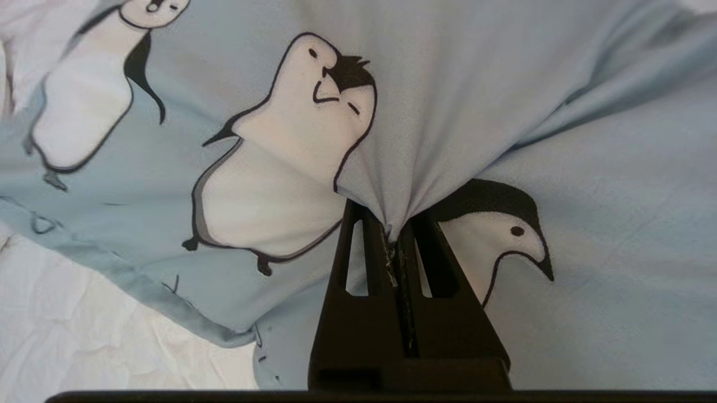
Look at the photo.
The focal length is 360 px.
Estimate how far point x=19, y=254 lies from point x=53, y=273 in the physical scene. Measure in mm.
179 millimetres
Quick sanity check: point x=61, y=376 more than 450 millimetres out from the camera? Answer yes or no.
yes
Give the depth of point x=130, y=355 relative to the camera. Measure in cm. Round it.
75 centimetres
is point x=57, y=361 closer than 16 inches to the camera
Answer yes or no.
no
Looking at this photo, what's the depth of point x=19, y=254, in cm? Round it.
99 centimetres
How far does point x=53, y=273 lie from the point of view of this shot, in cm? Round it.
91 centimetres
